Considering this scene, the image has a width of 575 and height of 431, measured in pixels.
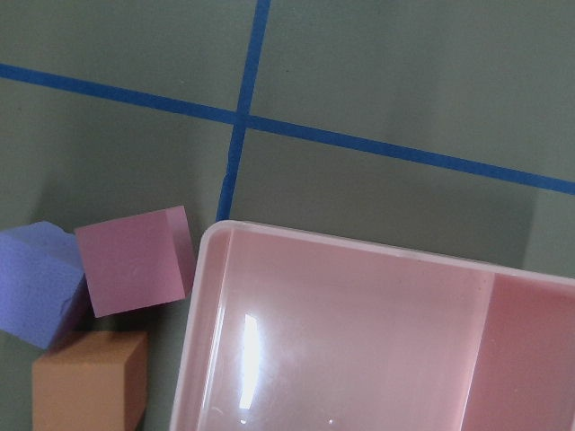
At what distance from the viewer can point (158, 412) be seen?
0.338 m

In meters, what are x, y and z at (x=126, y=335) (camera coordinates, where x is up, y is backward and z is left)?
(-0.095, -0.322, 0.126)

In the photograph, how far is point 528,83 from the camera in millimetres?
335

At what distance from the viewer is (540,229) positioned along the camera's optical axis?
34.6 centimetres

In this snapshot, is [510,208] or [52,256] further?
[510,208]

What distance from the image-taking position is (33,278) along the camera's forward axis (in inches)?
10.46

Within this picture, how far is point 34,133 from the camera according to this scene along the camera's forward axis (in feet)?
1.026

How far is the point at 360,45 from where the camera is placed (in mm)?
323

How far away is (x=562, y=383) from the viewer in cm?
27.1

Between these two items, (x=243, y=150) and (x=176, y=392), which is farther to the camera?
(x=243, y=150)

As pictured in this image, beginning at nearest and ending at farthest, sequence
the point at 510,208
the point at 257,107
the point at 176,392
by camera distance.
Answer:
1. the point at 176,392
2. the point at 257,107
3. the point at 510,208

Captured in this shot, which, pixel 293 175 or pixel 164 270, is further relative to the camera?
pixel 293 175

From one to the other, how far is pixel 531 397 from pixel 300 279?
185 millimetres

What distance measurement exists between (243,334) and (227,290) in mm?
39

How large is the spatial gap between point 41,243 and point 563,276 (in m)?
0.408

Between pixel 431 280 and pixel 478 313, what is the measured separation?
0.051 metres

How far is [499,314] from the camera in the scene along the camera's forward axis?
0.333 metres

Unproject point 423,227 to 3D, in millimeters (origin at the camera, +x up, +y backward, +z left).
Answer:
(-11, -339, -111)

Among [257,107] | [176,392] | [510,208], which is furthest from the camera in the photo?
[510,208]

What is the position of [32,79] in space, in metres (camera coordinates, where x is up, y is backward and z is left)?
(0.101, -0.309, 0.191)

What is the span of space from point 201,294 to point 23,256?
12.3cm

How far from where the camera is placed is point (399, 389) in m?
0.347

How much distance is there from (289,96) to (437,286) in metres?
0.196
